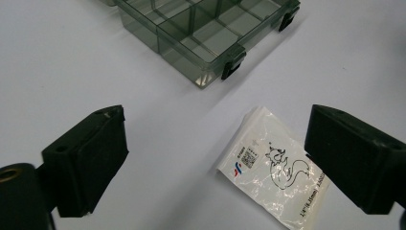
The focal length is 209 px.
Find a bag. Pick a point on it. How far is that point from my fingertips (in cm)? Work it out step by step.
Where the fingertips would meet: at (221, 118), depth ≈ 11.2 cm
Bag: at (273, 170), depth ≈ 17.9 cm
Forward = object depth − fingertip depth = 17.9 − 11.2 = 6.7 cm
Right of the fingertips ≈ 5.1 cm
Down from the fingertips ≈ 4.5 cm
Distance = √(forward² + right² + down²) = √(6.7² + 5.1² + 4.5²) = 9.5 cm
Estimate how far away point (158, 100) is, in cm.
19.7
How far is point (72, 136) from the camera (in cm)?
6.8
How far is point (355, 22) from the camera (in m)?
0.308
